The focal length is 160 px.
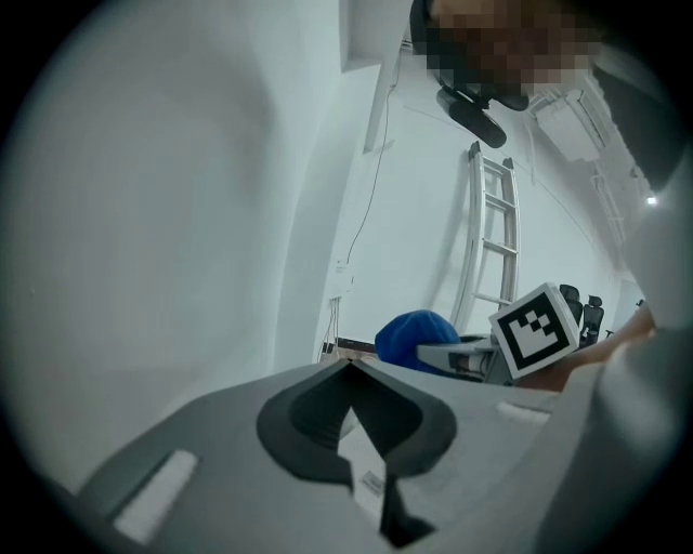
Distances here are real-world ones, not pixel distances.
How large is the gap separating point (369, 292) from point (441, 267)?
59.6 cm

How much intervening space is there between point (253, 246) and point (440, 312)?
4.451 feet

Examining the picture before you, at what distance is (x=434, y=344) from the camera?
20.1 cm

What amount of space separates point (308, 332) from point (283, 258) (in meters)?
0.209

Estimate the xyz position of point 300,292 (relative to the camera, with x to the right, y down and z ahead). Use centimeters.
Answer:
(-12.8, 4.2, 41.2)

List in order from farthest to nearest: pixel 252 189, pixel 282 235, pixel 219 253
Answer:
pixel 282 235 → pixel 252 189 → pixel 219 253

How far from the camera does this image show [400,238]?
3.753 ft

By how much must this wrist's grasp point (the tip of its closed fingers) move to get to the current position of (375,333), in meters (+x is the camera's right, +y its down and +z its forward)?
(0.188, 0.391, 1.105)

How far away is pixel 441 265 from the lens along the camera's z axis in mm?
1175

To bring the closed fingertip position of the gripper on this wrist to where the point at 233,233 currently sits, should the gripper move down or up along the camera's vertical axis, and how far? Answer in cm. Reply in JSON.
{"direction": "up", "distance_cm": 11.8}

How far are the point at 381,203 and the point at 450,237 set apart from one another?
0.608 metres

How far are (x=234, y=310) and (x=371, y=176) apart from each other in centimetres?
118.0

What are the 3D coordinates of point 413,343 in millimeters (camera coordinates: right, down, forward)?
(93, 99, 222)

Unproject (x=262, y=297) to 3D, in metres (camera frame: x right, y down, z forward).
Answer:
(-0.192, 0.046, 0.334)

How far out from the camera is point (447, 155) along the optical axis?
1.066 m

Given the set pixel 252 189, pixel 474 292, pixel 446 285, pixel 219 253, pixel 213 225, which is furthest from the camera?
pixel 446 285

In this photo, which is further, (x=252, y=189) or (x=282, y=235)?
(x=282, y=235)

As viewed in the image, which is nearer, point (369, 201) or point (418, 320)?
point (418, 320)

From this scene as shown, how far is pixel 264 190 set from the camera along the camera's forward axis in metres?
0.254

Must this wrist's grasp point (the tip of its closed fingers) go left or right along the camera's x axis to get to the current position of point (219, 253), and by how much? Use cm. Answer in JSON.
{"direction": "left", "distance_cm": 18.9}

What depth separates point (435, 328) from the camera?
0.698 feet

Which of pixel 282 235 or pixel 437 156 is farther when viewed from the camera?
pixel 437 156

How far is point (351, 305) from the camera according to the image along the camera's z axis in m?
1.184

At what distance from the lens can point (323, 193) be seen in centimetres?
38.5

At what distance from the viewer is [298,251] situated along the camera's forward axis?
1.316 feet

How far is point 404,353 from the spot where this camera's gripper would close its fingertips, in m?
0.149

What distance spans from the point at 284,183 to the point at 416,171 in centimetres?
118.7
